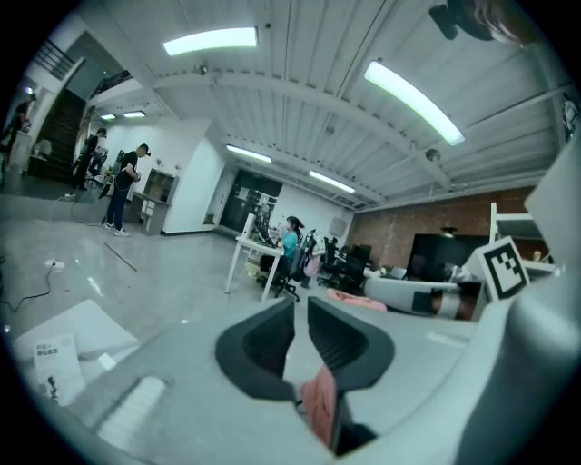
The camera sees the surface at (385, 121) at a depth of 1.4 m.
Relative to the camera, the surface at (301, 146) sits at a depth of 2.8 m.
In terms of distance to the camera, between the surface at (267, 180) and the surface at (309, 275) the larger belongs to the surface at (267, 180).
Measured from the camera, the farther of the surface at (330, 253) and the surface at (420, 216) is the surface at (330, 253).
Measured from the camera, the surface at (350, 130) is 1.9 m away.
